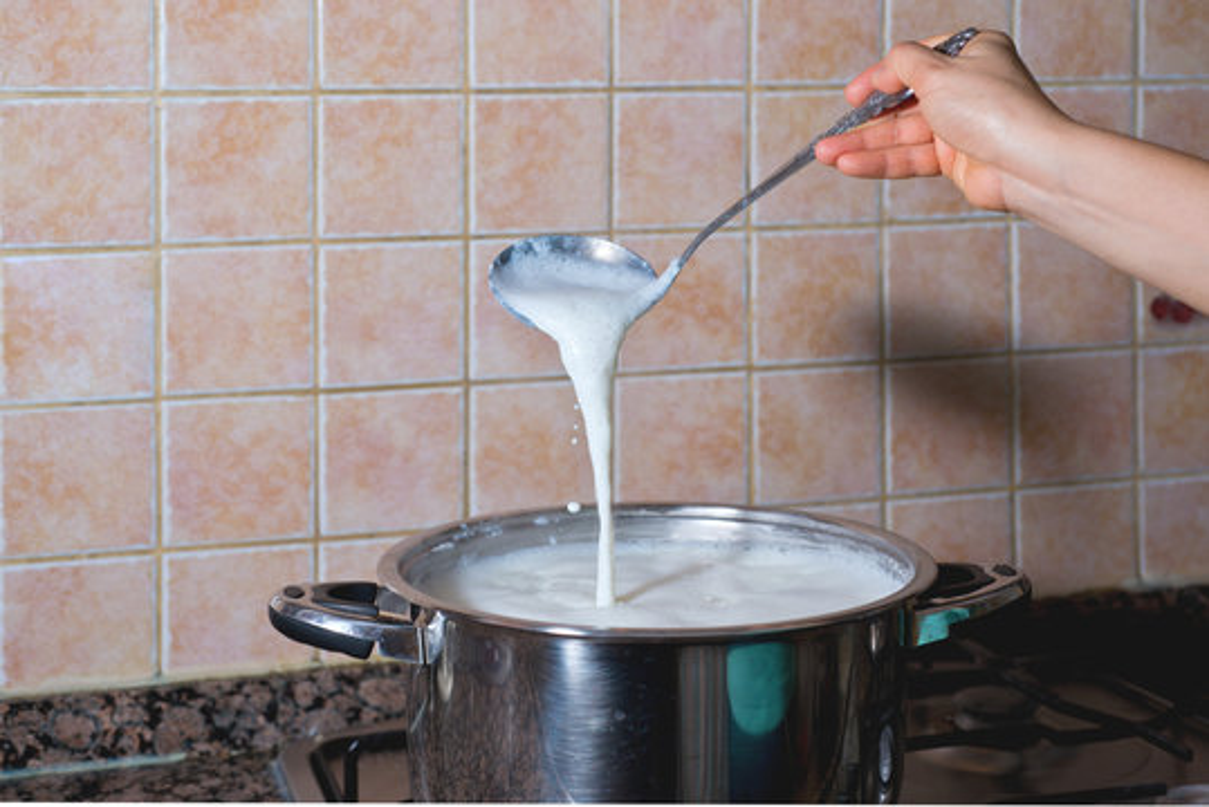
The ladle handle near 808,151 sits 112 centimeters from the camera.
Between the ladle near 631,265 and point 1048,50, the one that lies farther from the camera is point 1048,50.
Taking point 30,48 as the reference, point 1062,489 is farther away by 23 centimeters.
